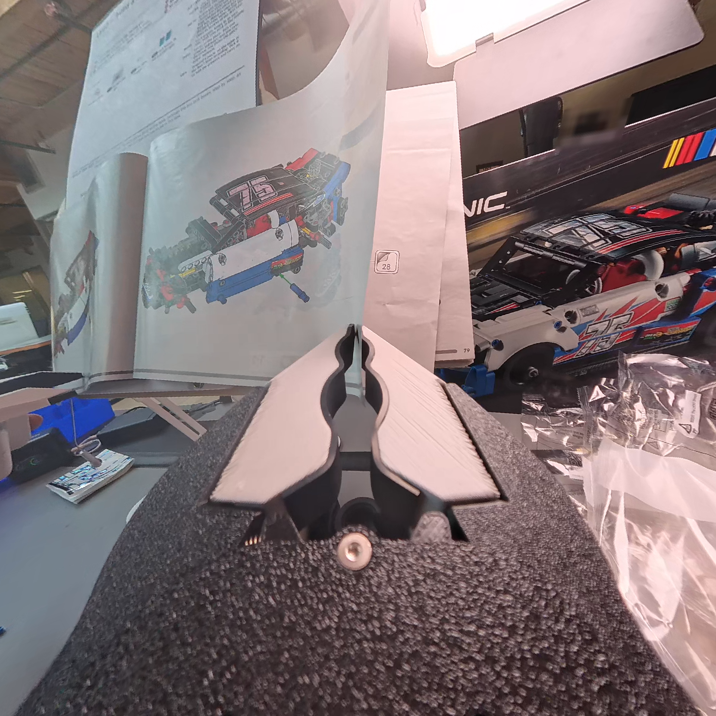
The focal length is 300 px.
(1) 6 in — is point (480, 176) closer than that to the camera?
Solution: no
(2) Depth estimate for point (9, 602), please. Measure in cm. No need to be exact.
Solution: 28 cm
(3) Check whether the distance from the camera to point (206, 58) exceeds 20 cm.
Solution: yes
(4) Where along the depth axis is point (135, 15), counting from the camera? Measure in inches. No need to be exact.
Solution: 13 in
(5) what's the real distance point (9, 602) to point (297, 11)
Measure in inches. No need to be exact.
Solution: 132 in
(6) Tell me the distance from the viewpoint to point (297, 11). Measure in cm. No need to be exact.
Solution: 218 cm
